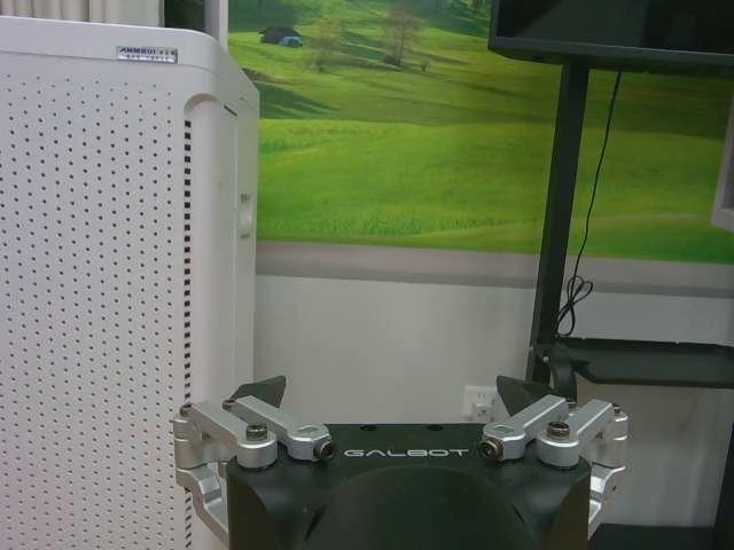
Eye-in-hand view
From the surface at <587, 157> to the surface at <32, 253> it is 108.6cm.
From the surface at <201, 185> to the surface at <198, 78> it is 12.5cm.
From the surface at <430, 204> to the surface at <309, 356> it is 47.9cm.
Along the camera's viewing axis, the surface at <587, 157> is 105.2cm out.
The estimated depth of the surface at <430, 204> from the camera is 107.2cm.
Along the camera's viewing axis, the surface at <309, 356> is 113.3cm out.
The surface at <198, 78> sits 53.5cm from the camera.
